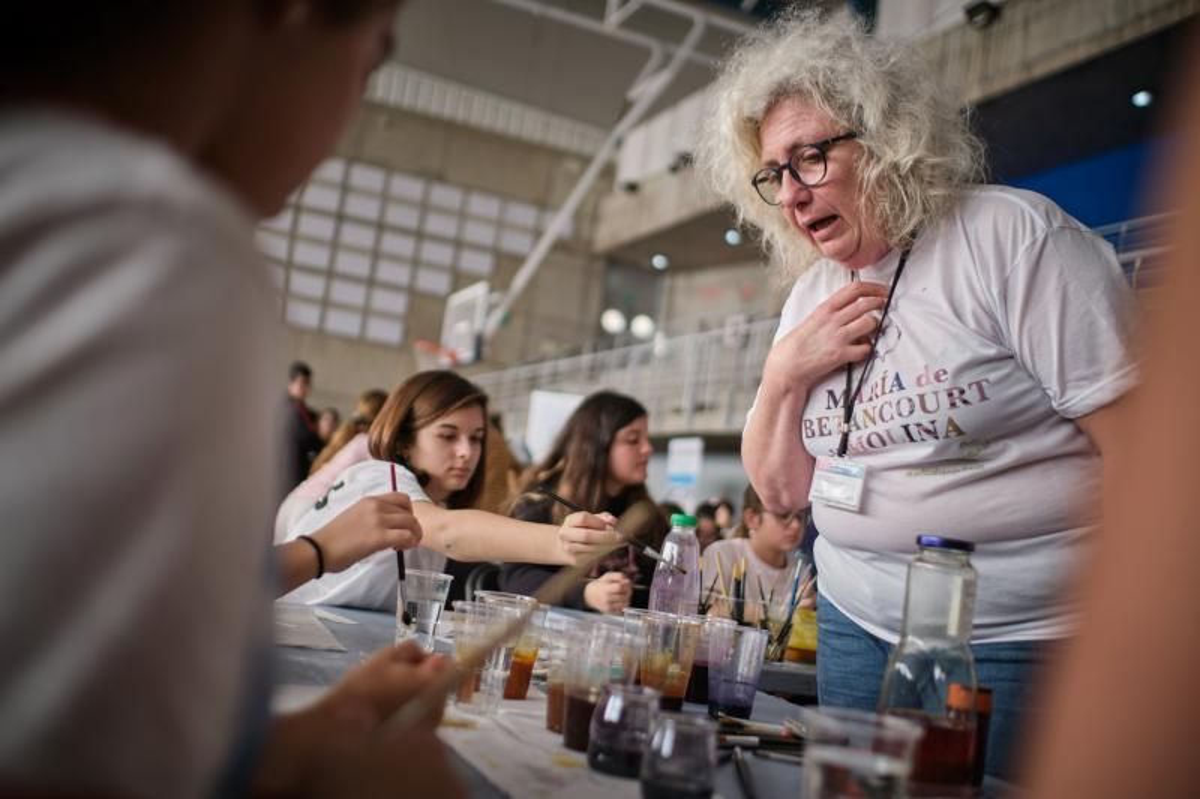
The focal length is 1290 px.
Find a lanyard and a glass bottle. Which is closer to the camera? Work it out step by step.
Lanyard: pixel (867, 362), depth ≈ 167.2 cm
Glass bottle: pixel (936, 661), depth ≈ 118.3 cm
Comparison: 118.3 < 167.2
Closer to the camera: glass bottle
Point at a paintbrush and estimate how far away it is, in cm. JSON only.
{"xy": [512, 625], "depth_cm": 100.9}
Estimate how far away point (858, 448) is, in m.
1.664
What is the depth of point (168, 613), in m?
0.697
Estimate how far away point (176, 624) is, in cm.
70.1
